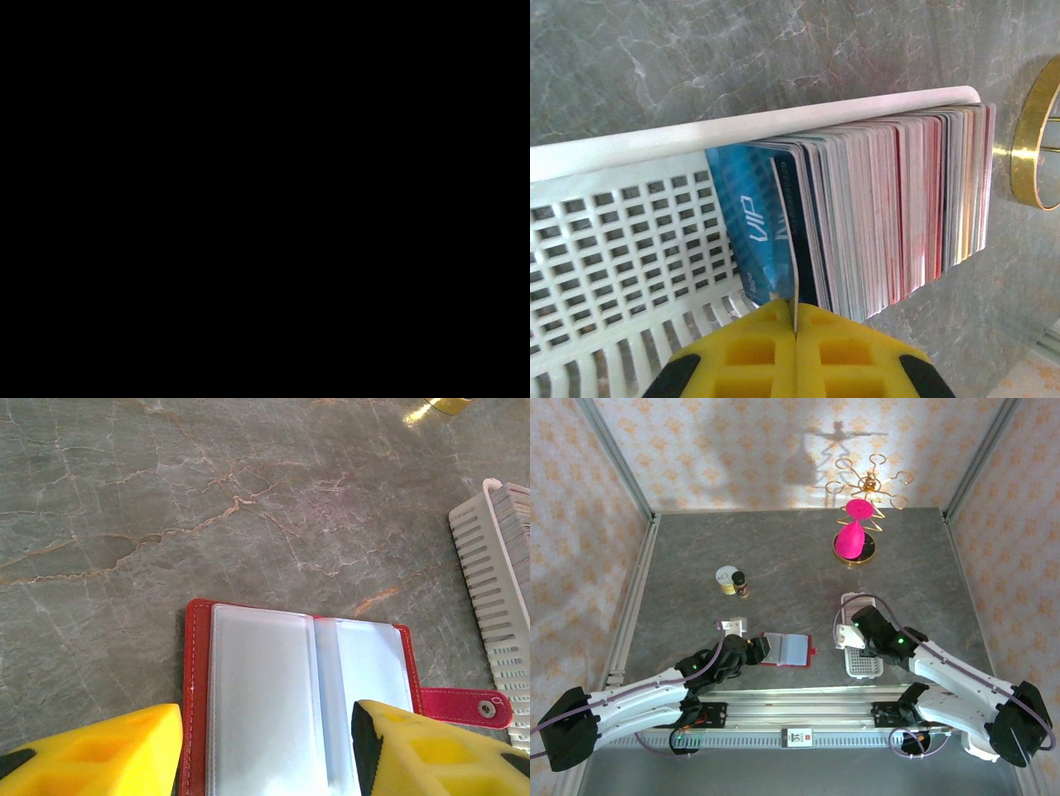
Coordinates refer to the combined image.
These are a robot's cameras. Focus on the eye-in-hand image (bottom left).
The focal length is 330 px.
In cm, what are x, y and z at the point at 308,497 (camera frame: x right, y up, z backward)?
(3.2, 6.8, -22.2)

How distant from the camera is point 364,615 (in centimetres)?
21.7

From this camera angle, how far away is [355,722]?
3.45 inches

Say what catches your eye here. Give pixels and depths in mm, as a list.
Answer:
- card holder [298, 696]: 158 mm

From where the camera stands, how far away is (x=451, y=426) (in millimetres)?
392

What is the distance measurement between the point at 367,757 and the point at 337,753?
9.5cm

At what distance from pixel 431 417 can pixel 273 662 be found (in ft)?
1.221

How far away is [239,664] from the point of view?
0.147 metres

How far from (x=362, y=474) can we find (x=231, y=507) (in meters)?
0.135

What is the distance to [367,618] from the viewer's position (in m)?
0.217

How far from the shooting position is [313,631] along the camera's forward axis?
176mm

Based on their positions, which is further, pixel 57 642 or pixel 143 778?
pixel 57 642

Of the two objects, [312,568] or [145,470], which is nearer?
[145,470]

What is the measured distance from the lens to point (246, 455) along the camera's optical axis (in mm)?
204

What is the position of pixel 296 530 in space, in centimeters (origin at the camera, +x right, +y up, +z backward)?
(2.2, 4.3, -20.7)

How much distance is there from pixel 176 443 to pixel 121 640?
11.3cm

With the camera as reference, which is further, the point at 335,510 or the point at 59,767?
the point at 335,510

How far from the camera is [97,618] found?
0.441 feet
